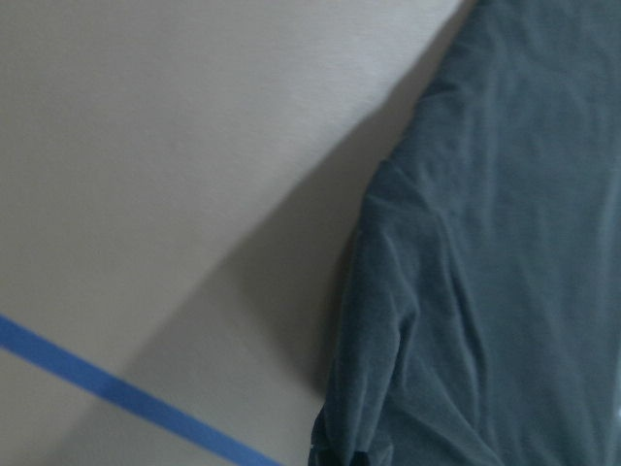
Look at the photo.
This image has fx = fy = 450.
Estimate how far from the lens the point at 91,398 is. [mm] ~178 millimetres
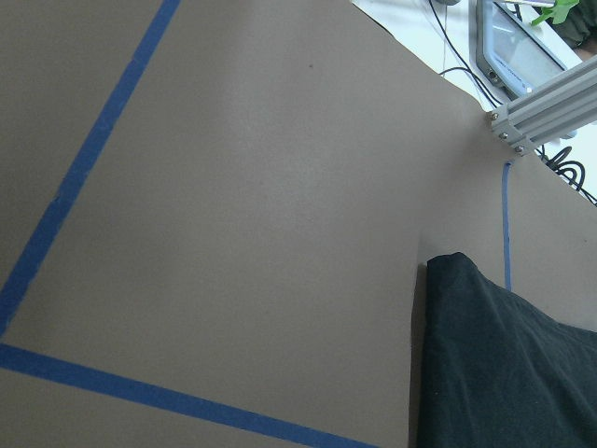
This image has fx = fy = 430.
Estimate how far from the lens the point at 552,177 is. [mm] ~587 millimetres
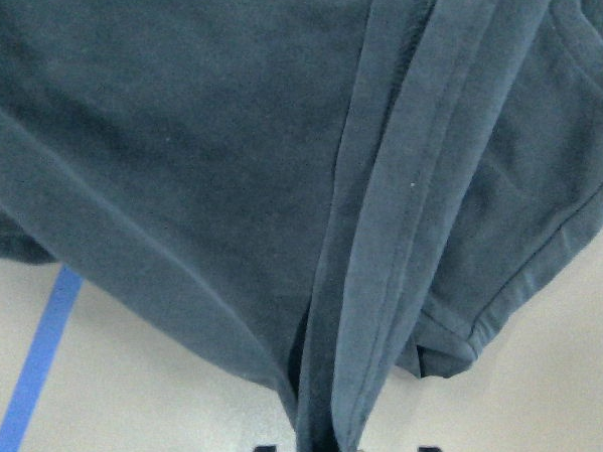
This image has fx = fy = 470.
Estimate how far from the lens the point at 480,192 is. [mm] ~195 millimetres
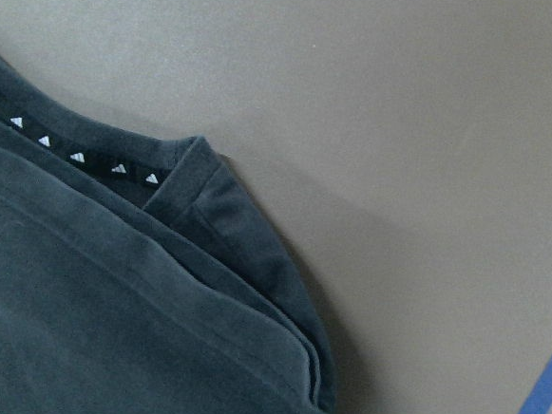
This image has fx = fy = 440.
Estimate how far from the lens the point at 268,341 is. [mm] ~187 millimetres
